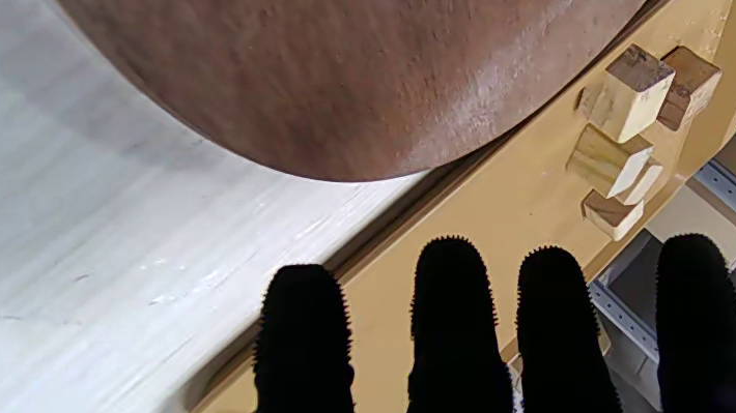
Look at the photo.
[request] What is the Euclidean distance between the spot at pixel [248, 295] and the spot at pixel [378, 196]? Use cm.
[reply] 5.1 cm
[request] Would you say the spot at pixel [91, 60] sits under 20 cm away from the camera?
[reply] Yes
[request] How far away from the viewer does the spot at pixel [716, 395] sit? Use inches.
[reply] 3.3 in
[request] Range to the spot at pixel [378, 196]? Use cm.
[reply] 18.9 cm
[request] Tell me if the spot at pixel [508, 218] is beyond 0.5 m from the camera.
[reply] No
